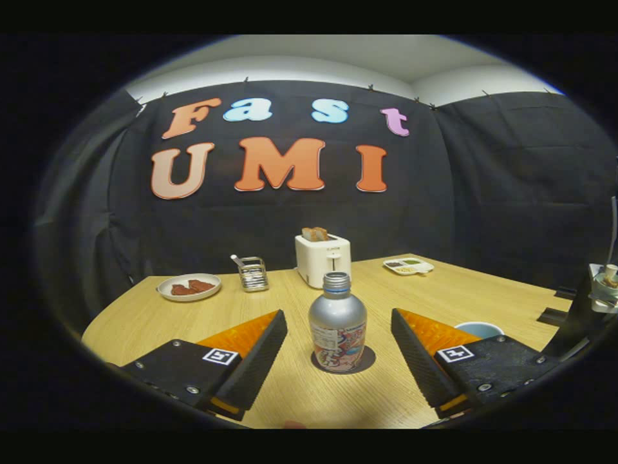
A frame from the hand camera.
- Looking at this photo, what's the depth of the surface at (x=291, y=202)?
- Looks like 0.707 meters.
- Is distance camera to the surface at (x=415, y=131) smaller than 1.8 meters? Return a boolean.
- true
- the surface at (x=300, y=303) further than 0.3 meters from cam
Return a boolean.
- true
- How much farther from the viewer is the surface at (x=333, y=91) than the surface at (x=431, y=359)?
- By about 0.610 meters.
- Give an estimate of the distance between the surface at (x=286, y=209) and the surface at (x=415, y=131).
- ~0.728 meters
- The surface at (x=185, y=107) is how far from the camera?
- Approximately 0.552 meters.
